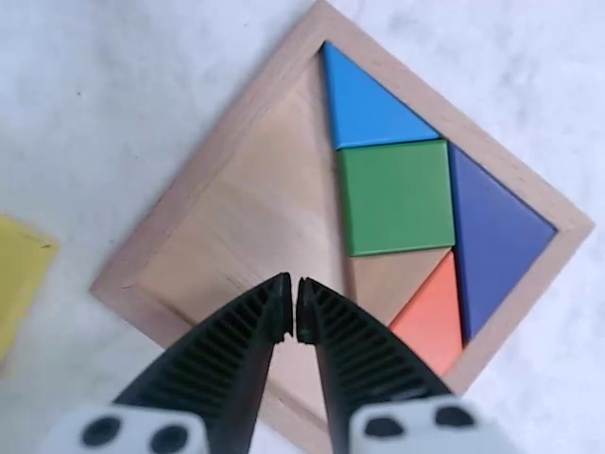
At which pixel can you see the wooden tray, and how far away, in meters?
[256,218], 0.144 meters

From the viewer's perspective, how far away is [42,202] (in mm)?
142

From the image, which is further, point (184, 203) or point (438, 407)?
point (184, 203)

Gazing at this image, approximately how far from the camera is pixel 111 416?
74 millimetres

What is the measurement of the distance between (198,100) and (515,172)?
10.9 cm

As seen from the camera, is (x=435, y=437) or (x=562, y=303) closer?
(x=435, y=437)

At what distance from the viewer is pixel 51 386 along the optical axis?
0.472 ft

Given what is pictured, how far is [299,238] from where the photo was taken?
14.5 cm

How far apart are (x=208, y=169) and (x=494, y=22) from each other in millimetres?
111

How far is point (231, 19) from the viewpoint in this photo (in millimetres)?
143

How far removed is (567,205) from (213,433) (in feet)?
0.43

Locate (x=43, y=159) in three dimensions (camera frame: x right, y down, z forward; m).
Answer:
(-0.089, -0.023, 0.142)

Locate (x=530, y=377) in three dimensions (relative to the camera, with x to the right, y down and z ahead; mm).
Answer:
(78, 54, 153)

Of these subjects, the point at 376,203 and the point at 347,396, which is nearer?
the point at 347,396

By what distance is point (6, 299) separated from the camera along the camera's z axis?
13.8cm

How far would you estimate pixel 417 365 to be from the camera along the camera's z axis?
0.09 meters

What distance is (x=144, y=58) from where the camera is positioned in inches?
5.59

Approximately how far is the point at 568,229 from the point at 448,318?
5.0cm
